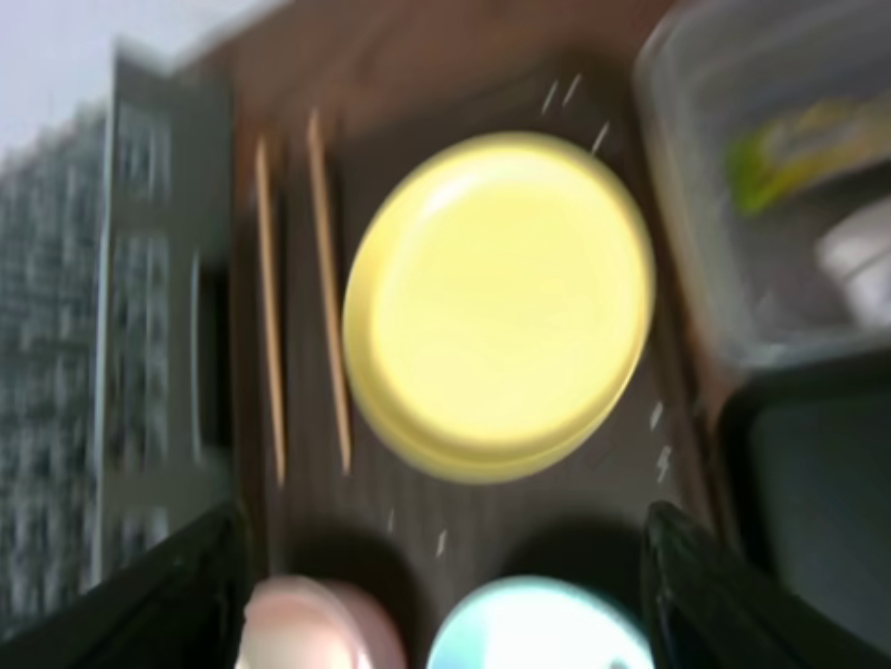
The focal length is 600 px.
Operator: am i left of the black tray located at x=878, y=445
Robot: yes
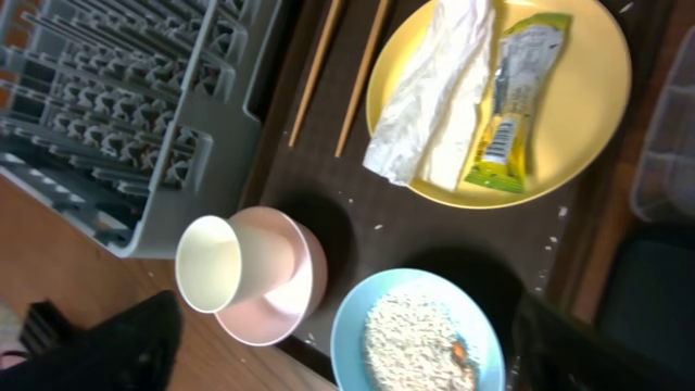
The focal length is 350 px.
Operator: am i left of the bowl located at x=396, y=278
Robot: yes
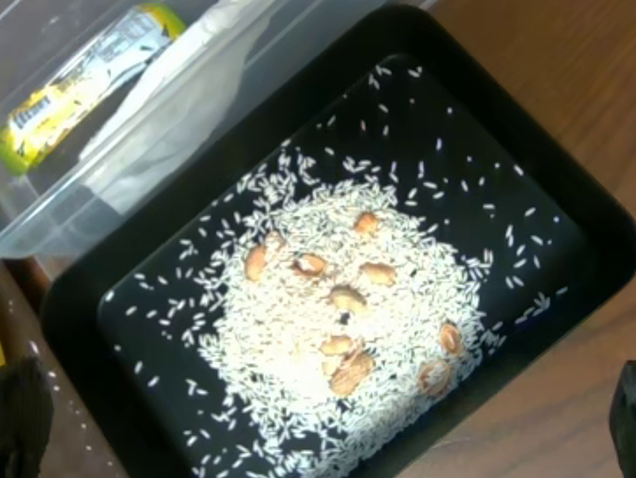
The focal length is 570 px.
Operator: am i left of the black tray located at x=396, y=79
Robot: yes
